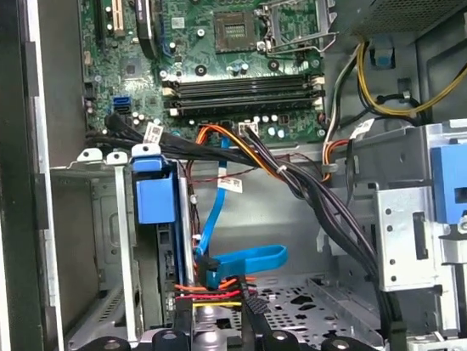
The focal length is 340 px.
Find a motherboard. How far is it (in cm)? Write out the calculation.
Position in the image: (185, 52)
Opposite edges: (83, 60), (322, 60)
Size in the image = 322 - 83 = 239 px
True size ≈ 24.6 cm
Distance from the camera = focal length · true size / size in the image = 340 · 24.6 / 239 = 35.0 cm
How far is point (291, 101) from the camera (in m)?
0.328
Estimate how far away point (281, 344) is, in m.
0.111
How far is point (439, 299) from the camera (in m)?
0.204
